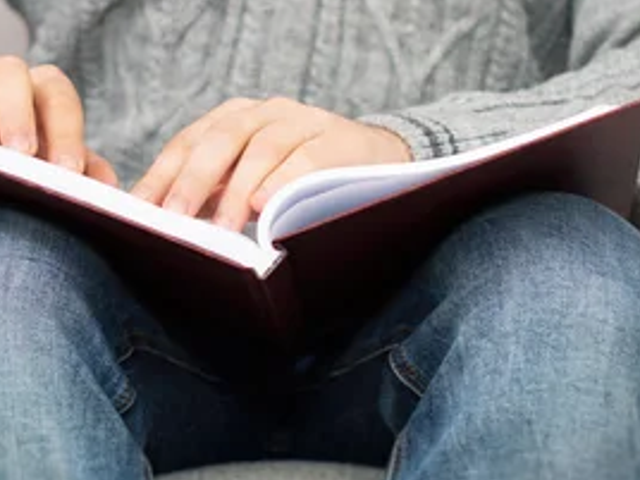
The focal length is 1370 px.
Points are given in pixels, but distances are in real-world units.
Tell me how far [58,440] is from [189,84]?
1.44ft

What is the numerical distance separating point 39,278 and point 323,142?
0.55 feet

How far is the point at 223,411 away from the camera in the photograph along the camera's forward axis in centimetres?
81

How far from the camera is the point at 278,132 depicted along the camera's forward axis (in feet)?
2.32

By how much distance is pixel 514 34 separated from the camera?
1002 millimetres

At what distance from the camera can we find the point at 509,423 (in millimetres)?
588

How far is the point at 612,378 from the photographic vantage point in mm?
607

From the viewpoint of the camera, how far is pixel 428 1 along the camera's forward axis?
0.98 metres

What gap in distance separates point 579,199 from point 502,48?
317 mm

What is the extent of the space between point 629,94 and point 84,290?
14.3 inches

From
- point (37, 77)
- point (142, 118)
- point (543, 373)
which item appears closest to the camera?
point (543, 373)

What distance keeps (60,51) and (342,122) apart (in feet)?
1.10

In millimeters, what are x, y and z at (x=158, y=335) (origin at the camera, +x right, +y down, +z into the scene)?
(-88, 52, 748)

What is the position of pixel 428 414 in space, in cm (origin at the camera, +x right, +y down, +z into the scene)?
(5, 8, 64)

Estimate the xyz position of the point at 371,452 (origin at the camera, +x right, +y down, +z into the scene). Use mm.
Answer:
(30, 125, 818)

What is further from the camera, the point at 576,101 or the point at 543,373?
the point at 576,101

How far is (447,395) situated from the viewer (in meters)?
0.63

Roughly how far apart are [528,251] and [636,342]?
0.22 ft

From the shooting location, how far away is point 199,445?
0.81 m

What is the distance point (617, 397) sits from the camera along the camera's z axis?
1.98 feet

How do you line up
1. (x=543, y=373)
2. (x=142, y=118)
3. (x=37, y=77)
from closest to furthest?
(x=543, y=373), (x=37, y=77), (x=142, y=118)

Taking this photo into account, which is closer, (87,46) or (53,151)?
(53,151)
